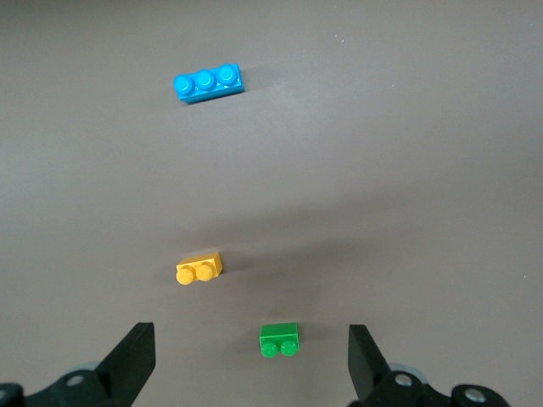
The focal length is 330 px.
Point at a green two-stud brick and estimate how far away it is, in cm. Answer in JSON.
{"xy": [277, 337], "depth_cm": 53.5}
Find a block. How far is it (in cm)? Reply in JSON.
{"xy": [215, 82], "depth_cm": 46.4}
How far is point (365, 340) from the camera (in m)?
0.133
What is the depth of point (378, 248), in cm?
54.3
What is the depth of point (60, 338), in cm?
58.8
